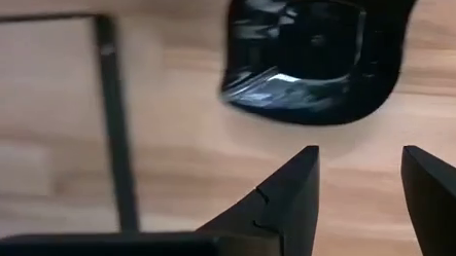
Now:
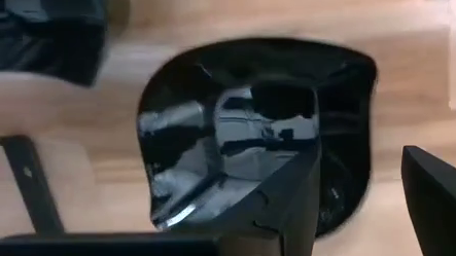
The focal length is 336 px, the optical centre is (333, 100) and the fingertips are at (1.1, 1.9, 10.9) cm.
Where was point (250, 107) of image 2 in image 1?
[310, 17]
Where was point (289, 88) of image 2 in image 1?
[344, 6]
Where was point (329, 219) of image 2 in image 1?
[353, 112]
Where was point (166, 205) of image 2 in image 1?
[237, 78]
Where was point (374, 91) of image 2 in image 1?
[411, 15]
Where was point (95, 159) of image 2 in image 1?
[167, 47]
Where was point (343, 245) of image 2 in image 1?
[360, 139]
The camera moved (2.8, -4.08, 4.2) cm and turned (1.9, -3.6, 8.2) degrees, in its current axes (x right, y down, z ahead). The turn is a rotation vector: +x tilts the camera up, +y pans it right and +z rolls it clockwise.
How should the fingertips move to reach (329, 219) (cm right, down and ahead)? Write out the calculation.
Match in image 1: (353, 112)
Lens distortion: small
With the camera's turn undone = (353, 112) rotated by (-1.9, 3.6, -8.2) degrees = (377, 119)
Parallax in y = 119 - 219 = -100 px
Pixels from centre = 119 - 100 = 19 px
Depth = (focal length × move down - pixels from centre × move ahead) / parallax = (336 × (-4.08) - 19 × 4.2) / (-100) = (-1370.88 - 79.8) / (-100) = -1450.68 / (-100) = 14.5 cm
Right of the camera = (x - centre x) × depth / focal length = (329 - 333) × 14.5 / 336 = -0.2 cm
Down from the camera = (y - centre y) × depth / focal length = (219 - 100) × 14.5 / 336 = 5.1 cm
From the fingertips = (right, down, depth) - fingertips = (-0.2, 5.1, 14.5) - (1.1, 1.9, 10.9) = (-1.3, 3.2, 3.6) cm
Would closing now pinch that exact spot? no
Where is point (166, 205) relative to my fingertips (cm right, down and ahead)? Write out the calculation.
Match in image 1: (237, 78)
Lens distortion: small
With the camera's turn undone = (237, 78) rotated by (-1.9, 3.6, -8.2) degrees = (258, 102)
Parallax in y = 102 - 205 = -103 px
Pixels from centre = 102 - 100 = 2 px
Depth = (focal length × move down - pixels from centre × move ahead) / parallax = (336 × (-4.08) - 2 × 4.2) / (-103) = (-1370.88 - 8.4) / (-103) = -1379.28 / (-103) = 13.4 cm
Right of the camera = (x - centre x) × depth / focal length = (166 - 333) × 13.4 / 336 = -6.7 cm
Down from the camera = (y - centre y) × depth / focal length = (205 - 100) × 13.4 / 336 = 4.2 cm
From the fingertips = (right, down, depth) - fingertips = (-6.7, 4.2, 13.4) - (1.1, 1.9, 10.9) = (-7.8, 2.3, 2.5) cm
Would closing now pinch that exact spot? no
